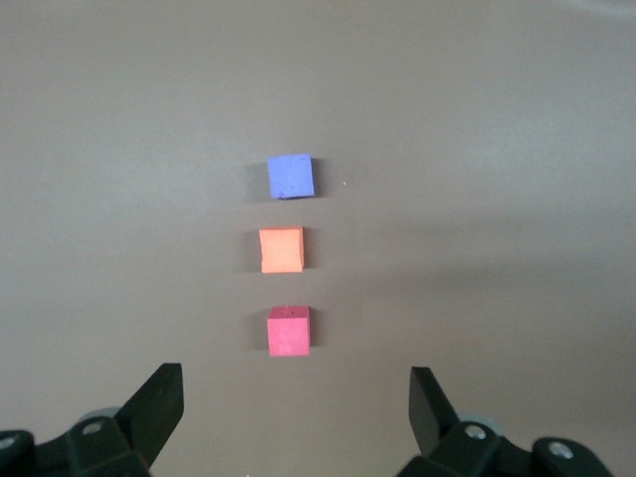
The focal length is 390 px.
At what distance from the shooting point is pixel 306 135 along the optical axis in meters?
0.597

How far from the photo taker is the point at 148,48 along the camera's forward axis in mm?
580

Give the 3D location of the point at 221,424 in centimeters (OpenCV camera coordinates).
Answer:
(-17.0, 31.0, 65.2)

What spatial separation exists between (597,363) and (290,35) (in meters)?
0.730

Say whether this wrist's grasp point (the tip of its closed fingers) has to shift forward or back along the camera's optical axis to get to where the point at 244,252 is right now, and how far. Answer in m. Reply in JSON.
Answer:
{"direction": "forward", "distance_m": 0.455}

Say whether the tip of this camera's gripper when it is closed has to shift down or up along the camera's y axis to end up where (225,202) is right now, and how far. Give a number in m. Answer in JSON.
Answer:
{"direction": "up", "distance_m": 0.126}

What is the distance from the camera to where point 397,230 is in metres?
0.615

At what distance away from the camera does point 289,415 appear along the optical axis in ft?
2.135

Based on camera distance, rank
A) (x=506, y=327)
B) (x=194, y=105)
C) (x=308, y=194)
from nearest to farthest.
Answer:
(x=308, y=194) < (x=194, y=105) < (x=506, y=327)

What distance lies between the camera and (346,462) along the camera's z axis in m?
0.661

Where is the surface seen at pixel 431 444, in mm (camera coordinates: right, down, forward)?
(35, 64, 120)

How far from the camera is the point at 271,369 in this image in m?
0.641

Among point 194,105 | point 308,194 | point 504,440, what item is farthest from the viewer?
point 194,105

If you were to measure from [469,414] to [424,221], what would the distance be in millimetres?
342

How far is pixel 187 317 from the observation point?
2.067 feet

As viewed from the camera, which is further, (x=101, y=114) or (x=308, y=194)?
(x=101, y=114)

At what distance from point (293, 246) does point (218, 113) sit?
9.43 inches

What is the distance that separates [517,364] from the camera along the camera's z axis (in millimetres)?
642

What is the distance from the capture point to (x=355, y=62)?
58.4cm

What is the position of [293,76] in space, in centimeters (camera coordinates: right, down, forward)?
(-4.2, -25.5, 58.6)

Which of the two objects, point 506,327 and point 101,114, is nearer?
point 101,114

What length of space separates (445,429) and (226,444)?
0.647 m

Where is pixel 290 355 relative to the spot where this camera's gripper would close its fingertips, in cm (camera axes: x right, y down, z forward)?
(-3.5, 10.6, 41.3)

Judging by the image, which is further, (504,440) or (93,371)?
(93,371)

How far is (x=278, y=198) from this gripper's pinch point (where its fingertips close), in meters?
0.416

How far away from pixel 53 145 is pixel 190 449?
1.794 feet

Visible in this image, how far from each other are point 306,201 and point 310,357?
25.7 centimetres
